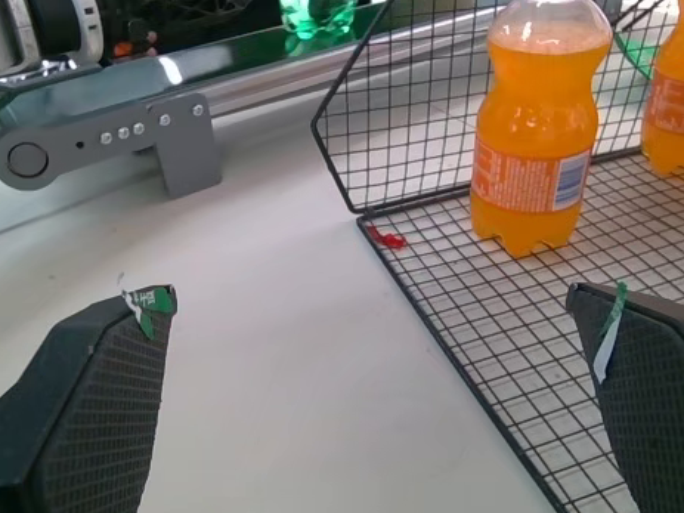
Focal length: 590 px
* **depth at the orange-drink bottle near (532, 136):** 11.5 inches
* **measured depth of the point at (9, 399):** 2.5 inches
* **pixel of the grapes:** Can't see any grapes
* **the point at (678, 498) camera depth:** 2.9 inches
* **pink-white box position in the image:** No pink-white box visible
